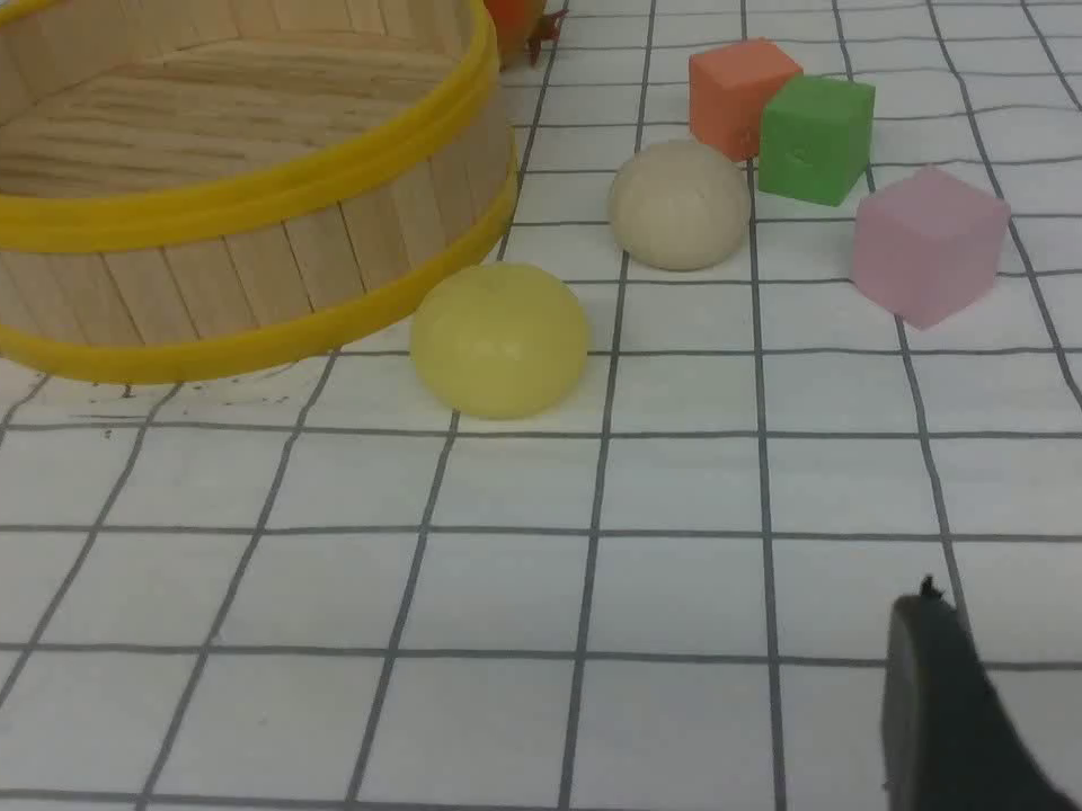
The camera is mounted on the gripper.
Gust hitting the basket near <260, 187> on its centre-facing side: would it move right or left in the photo?
left
Would you be wrong to say the orange block near <742, 71> is in neither the centre nor the left of the picture?
no
